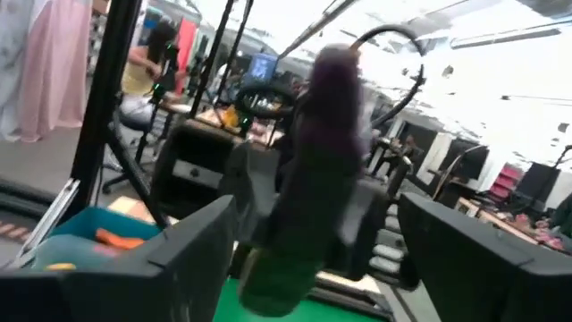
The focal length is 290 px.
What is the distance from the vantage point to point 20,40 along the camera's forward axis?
7.252ft

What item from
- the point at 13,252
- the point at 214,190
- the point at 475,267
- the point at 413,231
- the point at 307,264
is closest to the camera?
the point at 475,267

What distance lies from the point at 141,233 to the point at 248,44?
165.76 inches

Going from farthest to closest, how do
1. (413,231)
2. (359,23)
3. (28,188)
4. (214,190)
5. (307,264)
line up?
(359,23) → (28,188) → (214,190) → (307,264) → (413,231)

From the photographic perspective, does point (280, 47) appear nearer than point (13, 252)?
No

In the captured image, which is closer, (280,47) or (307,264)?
(307,264)

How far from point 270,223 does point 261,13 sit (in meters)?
4.616

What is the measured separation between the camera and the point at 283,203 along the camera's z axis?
0.422 ft

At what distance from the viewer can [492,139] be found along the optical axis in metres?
3.554

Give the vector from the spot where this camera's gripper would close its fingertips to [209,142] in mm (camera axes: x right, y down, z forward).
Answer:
(-62, -30, 80)

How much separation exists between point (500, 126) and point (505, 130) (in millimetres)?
71

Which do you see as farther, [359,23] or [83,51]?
[359,23]

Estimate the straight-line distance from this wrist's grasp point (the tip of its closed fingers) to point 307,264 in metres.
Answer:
0.041

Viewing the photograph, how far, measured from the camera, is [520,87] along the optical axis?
3250mm

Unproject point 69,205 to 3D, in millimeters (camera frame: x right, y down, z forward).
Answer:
(-450, 92, 592)

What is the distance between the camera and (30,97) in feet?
7.816

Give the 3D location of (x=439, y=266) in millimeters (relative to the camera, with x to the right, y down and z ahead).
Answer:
(42, 30, 82)

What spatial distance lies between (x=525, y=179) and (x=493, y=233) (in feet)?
12.848

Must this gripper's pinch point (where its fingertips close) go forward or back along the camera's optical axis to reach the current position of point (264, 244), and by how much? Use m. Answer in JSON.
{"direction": "forward", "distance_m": 0.024}

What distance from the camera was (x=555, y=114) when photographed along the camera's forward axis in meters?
2.942

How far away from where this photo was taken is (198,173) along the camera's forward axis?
7.50 inches

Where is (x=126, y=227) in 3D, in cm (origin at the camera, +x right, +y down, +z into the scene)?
(-34.3, 14.3, 61.3)

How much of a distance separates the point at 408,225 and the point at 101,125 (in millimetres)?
630

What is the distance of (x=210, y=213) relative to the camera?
9.0cm

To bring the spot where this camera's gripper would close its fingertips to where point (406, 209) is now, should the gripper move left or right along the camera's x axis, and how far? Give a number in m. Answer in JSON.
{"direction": "right", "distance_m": 0.031}

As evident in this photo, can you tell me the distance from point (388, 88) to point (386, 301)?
4260mm

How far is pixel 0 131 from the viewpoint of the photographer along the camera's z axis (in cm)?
242.0
